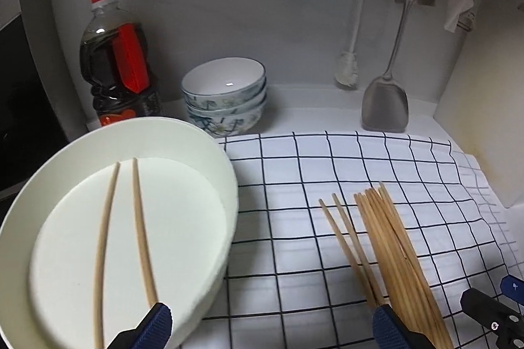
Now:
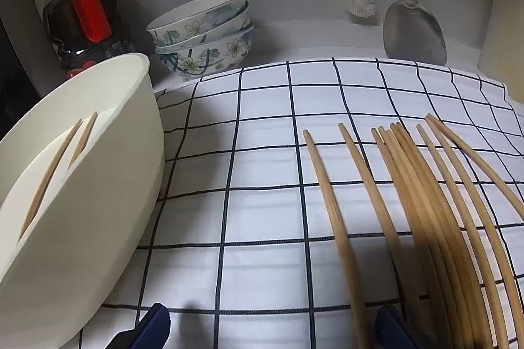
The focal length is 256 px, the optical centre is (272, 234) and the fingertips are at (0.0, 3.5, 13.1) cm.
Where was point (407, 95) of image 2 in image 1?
[376, 162]
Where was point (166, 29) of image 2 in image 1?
[206, 98]
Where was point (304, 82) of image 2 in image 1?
[307, 154]
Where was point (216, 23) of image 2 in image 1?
[246, 99]
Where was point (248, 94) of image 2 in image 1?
[268, 161]
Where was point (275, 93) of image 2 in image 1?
[287, 161]
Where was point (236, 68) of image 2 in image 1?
[253, 132]
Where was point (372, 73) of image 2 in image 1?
[353, 145]
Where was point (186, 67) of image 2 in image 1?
[215, 129]
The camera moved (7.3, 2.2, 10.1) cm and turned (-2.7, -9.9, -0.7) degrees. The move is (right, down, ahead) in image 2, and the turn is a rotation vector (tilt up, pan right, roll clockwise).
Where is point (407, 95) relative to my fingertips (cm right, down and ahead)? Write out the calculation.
In image 1: (376, 162)
Lens distortion: too large to triangulate
Depth by eye ≈ 19.8 cm
Right of the camera ≈ 13.2 cm
Down from the camera ≈ -13.7 cm
Offset = (right, down, depth) - fingertips = (13.2, -13.7, 19.8) - (0.0, 3.5, 13.1) = (13.2, -17.2, 6.7) cm
Would the fingertips close on that exact spot? no
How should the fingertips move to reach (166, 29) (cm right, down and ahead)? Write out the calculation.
In image 1: (206, 98)
Lens distortion: too large to triangulate
Depth by eye ≈ 17.4 cm
Right of the camera ≈ -10.4 cm
Down from the camera ≈ -20.1 cm
Offset = (right, down, depth) - fingertips = (-10.4, -20.1, 17.4) - (0.0, 3.5, 13.1) = (-10.4, -23.6, 4.3) cm
Would the fingertips close on that exact spot? no
